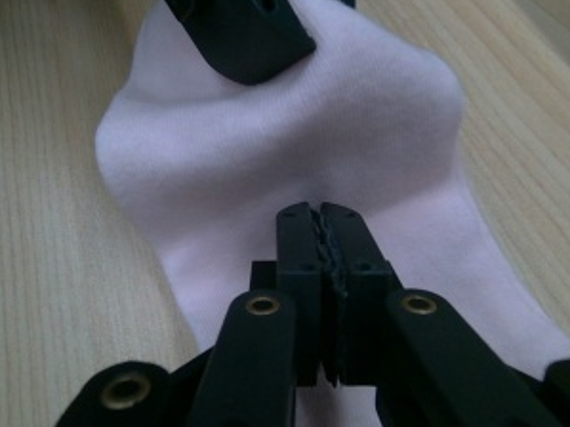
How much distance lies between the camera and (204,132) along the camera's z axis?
89mm

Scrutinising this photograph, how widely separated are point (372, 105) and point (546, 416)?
0.06m

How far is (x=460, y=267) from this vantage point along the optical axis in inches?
3.96

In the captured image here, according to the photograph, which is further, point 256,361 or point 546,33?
point 546,33

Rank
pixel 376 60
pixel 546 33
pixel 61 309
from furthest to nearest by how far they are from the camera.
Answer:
pixel 546 33 → pixel 61 309 → pixel 376 60

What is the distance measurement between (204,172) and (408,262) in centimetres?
5.3

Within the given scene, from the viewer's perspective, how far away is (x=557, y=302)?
11.2 centimetres

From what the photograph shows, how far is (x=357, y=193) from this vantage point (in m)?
0.10

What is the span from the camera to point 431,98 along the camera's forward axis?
0.303 ft

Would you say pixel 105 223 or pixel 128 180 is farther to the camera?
pixel 105 223

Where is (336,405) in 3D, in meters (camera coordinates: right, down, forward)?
(0.011, 0.040, 0.087)

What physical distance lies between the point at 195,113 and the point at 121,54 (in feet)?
0.26

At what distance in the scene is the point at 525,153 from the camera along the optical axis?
0.13m

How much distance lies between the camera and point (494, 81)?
0.15 m

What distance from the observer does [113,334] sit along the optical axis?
0.11 metres

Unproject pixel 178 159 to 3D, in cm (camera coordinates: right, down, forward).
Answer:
(-2.3, -1.2, 9.1)

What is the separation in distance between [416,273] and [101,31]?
140 mm

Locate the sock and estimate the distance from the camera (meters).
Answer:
(286,143), 0.091 meters
